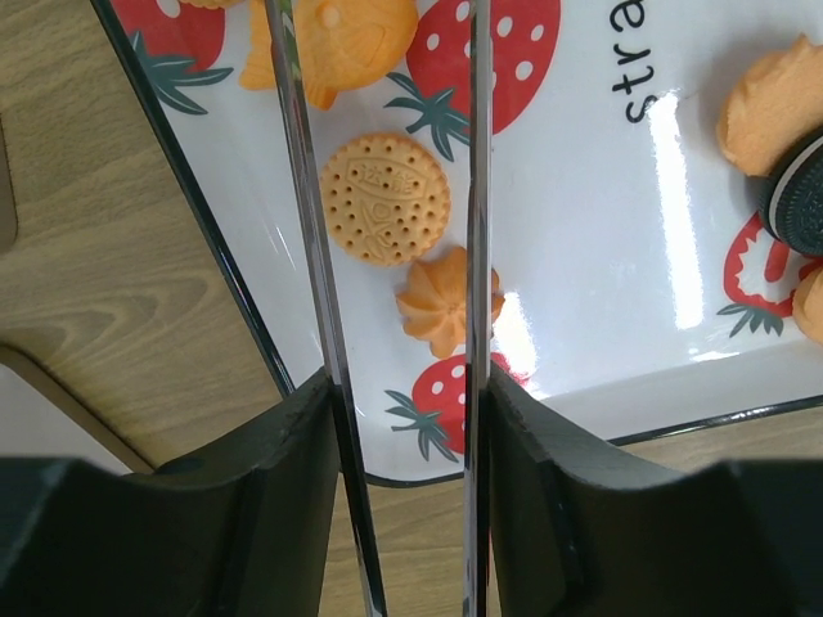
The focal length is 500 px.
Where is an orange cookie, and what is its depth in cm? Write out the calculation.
Pixel: (432, 301)
Endpoints: (397, 302), (464, 302)
Size in the image = 464 - 397 = 67 px
Actual size ≈ 2.6 cm
Distance from the camera = focal length · actual size / size in the image = 500 · 2.6 / 67 = 19.4 cm
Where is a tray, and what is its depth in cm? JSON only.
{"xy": [644, 321], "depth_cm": 20.2}
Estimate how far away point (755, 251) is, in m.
0.186
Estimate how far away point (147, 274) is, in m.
0.216
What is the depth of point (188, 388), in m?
0.238
